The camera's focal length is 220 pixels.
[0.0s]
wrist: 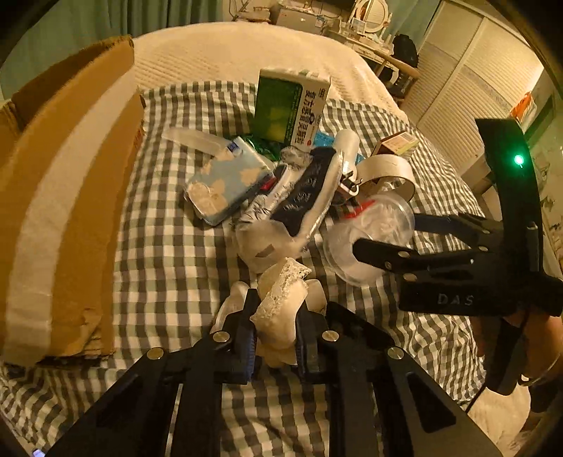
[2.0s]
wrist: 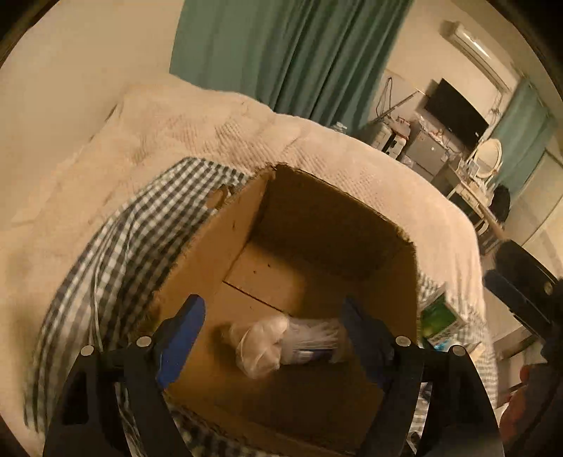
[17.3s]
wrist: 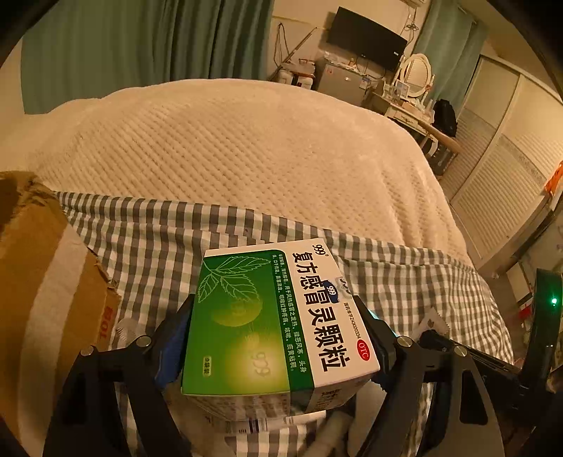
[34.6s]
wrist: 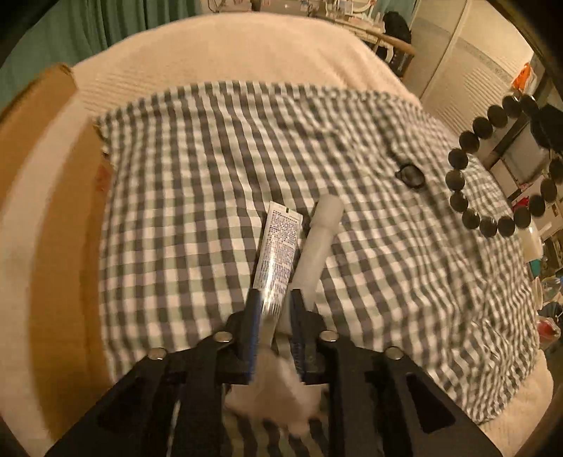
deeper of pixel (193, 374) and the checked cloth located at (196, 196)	The checked cloth located at (196, 196).
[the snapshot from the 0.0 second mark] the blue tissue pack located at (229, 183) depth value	0.179 metres.
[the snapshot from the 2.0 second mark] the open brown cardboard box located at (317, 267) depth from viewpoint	0.347 metres.
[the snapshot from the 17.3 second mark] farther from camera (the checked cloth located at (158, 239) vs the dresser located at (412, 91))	The dresser.
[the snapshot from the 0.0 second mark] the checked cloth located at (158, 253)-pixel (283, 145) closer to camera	The checked cloth located at (158, 253).
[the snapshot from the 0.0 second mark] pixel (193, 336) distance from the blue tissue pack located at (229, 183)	0.129 metres.
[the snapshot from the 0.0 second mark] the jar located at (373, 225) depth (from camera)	0.159 metres.
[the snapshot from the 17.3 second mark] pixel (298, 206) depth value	0.254 metres.
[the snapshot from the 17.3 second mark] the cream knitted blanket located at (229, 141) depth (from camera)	0.257 metres.
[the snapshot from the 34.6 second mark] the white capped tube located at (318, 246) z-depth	0.175 metres.
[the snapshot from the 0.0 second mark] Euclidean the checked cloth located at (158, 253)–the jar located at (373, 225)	0.180 metres.
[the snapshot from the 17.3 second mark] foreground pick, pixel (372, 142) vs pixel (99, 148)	Pixel (99, 148).
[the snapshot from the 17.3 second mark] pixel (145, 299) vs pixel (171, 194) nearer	Pixel (145, 299).
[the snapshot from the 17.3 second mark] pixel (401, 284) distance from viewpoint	0.234 metres.
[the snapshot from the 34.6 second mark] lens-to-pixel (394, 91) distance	0.318 metres.
